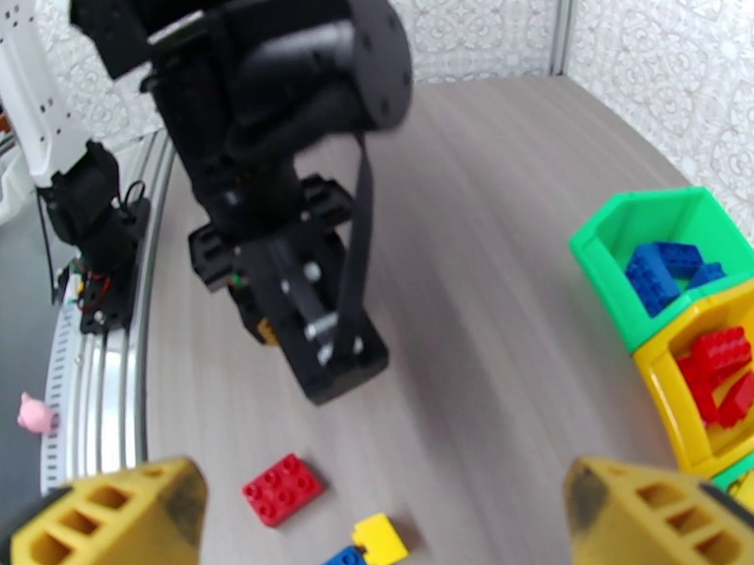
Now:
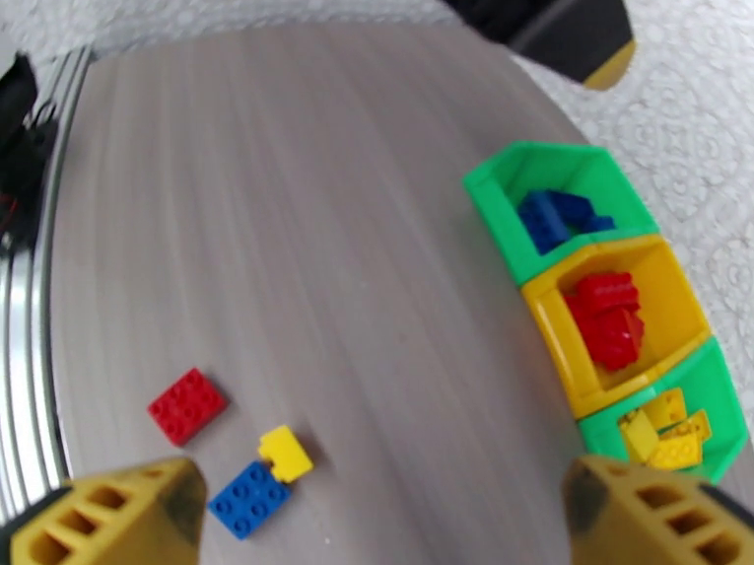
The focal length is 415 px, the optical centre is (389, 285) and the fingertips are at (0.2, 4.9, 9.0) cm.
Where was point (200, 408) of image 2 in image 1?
[295, 493]
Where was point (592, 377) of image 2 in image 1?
[705, 444]
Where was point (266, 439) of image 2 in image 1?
[361, 526]
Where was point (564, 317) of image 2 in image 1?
[677, 383]
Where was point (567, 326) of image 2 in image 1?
[680, 393]
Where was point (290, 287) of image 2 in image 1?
[393, 373]
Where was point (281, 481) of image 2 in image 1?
out of view
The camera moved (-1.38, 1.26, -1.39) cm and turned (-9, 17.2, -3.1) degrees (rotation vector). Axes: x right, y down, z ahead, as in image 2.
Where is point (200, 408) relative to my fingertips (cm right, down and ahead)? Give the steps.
Match in image 1: (295, 493)
Lens distortion: too large to triangulate
Depth by eye ≈ 23.6 cm
Right of the camera ≈ -12.2 cm
Down from the camera ≈ 7.9 cm
Offset = (right, down, depth) − fingertips = (-12.2, 7.9, 23.6) − (0.2, 4.9, 9.0) = (-12.4, 3.0, 14.6) cm
Between the fingers? no
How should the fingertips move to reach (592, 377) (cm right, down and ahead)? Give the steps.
Match in image 1: (705, 444)
Lens distortion: too large to triangulate
Depth by eye ≈ 28.7 cm
Right of the camera ≈ 15.9 cm
Down from the camera ≈ 7.2 cm
Offset = (right, down, depth) − fingertips = (15.9, 7.2, 28.7) − (0.2, 4.9, 9.0) = (15.7, 2.3, 19.7) cm
Between the fingers? no
